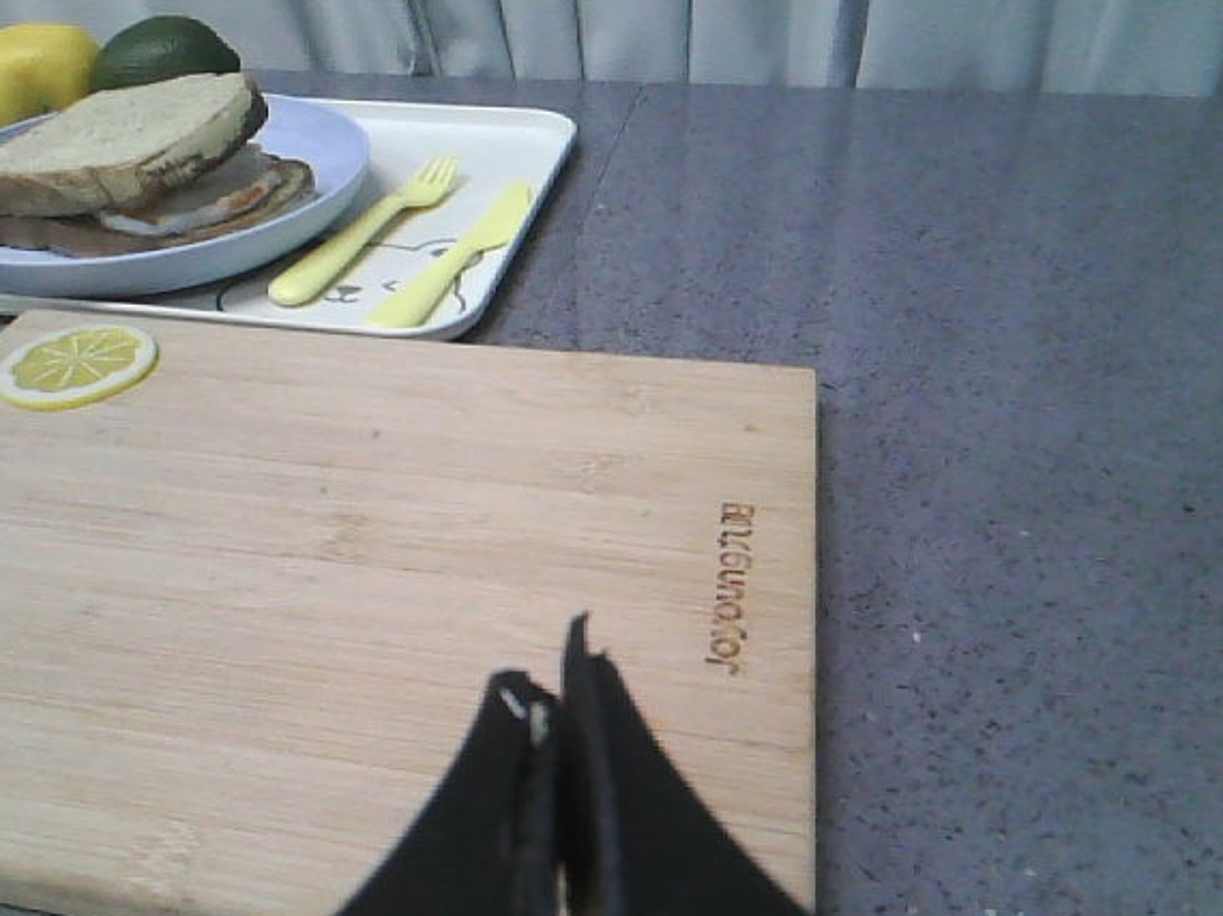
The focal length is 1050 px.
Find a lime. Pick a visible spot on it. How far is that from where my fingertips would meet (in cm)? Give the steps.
Where the fingertips would meet: at (562, 747), depth ≈ 11.7 cm
Lime: at (164, 48), depth ≈ 61.1 cm
Forward = object depth - fingertip depth = 61.1 - 11.7 = 49.4 cm
Right of the fingertips ≈ -21.6 cm
Down from the fingertips ≈ -26.7 cm
Straight-line distance = √(forward² + right² + down²) = √(49.4² + (-21.6)² + (-26.7)²) = 60.2 cm
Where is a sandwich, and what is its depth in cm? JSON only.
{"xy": [136, 170], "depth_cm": 45.4}
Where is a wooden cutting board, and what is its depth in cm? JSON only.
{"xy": [187, 627], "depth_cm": 30.1}
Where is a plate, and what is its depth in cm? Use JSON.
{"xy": [301, 129], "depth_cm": 61.2}
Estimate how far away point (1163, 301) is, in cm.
45.8
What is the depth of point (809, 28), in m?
0.681
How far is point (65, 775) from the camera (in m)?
0.263
